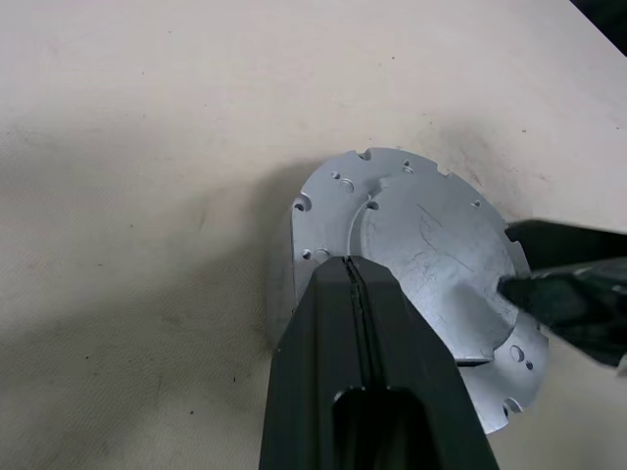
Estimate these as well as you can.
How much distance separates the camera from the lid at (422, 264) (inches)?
4.5

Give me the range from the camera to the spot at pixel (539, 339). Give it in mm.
124

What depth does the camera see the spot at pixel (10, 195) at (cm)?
11.4

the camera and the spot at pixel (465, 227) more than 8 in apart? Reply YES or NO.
NO.

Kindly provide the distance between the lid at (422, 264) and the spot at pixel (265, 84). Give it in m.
0.118

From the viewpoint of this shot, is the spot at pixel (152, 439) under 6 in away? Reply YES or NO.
YES.

